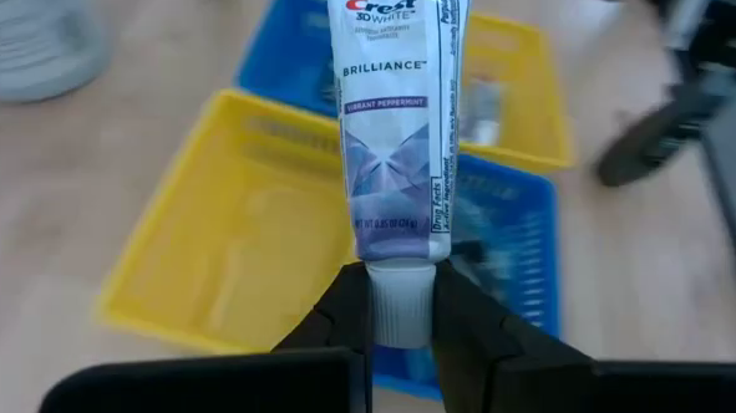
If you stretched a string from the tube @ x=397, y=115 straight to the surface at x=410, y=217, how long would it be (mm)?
Around 23 millimeters.
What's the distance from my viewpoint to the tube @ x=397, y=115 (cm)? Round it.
Its depth is about 9 centimeters.
